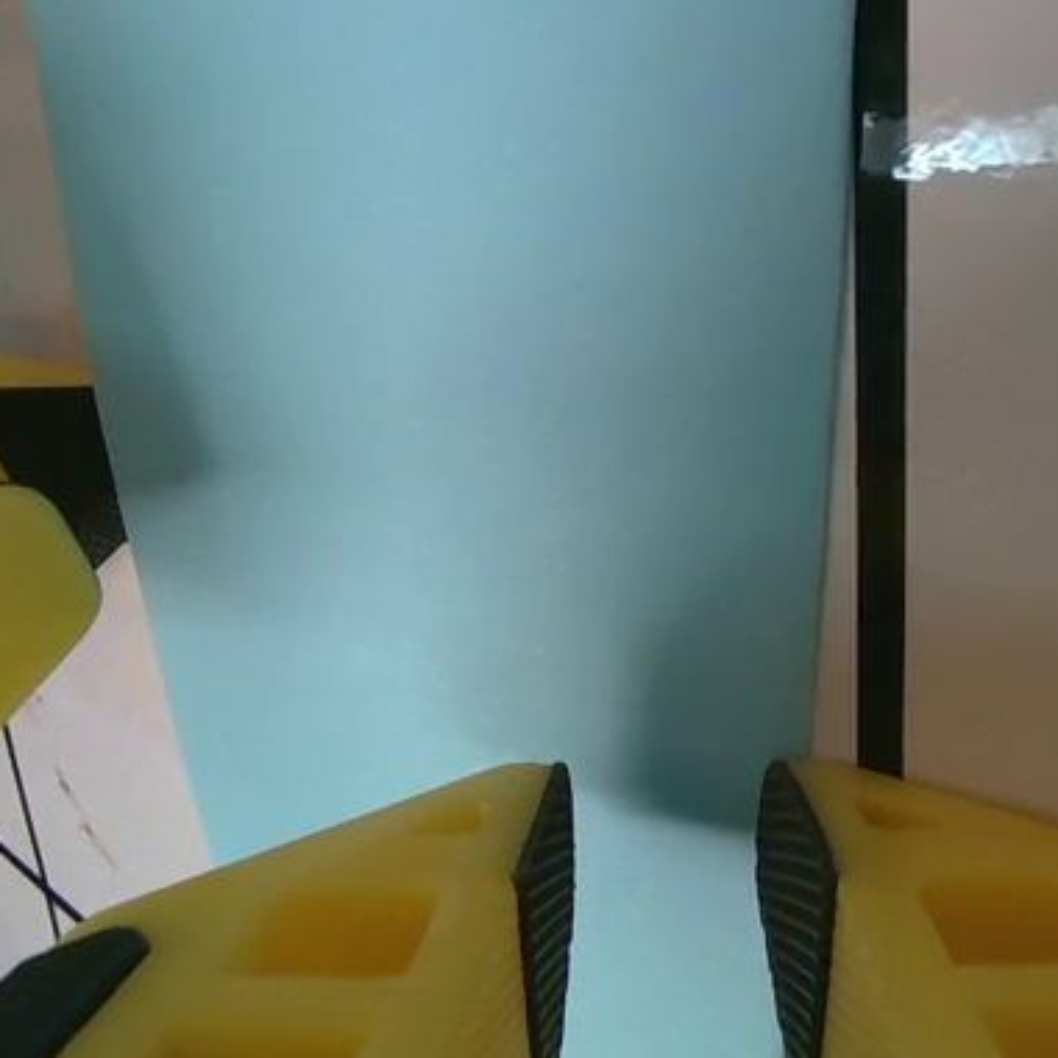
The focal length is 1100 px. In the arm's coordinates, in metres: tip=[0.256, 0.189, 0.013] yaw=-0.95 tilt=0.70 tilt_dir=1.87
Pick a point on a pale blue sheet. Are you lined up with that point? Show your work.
Pale blue sheet: pixel (446, 37)
Spot straight below the gripper: (719, 783)
Error right in the picture ≈ -0.026 m
Error up in the picture ≈ 0.064 m
Picture right, in the arm's axes = (cos(yaw), sin(yaw)) = (cos(-0.95), sin(-0.95)) = (0.582, -0.813)
Picture up, in the arm's axes = (-sin(yaw), cos(yaw)) = (0.813, 0.582)
Move = error right * picture right + error up * picture up = -0.026 * (0.582, -0.813) + 0.064 * (0.813, 0.582) = (0.037, 0.058) m
Goal = tip + move = (0.256, 0.189) + (0.037, 0.058) = (0.293, 0.247) m
Distance to move = sqrt(0.037^2 + 0.058^2) = 0.069 m
Lined up (within 0.02 m)? 0.069 >= 0.02, so no
